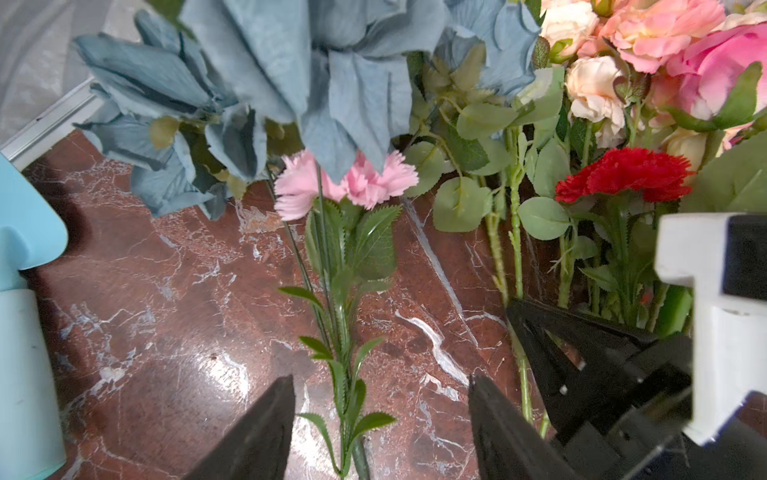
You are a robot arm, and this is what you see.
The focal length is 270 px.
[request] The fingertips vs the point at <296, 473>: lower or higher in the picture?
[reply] higher
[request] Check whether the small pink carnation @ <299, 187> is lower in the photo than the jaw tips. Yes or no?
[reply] no
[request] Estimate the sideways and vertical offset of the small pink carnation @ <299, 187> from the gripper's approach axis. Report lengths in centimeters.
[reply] left 4.0 centimeters and up 5.0 centimeters
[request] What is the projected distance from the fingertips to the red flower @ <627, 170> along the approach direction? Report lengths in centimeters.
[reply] 11.4 centimeters
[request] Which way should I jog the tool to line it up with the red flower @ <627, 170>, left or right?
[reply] right
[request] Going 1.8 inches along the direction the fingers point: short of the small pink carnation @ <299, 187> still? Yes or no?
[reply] yes
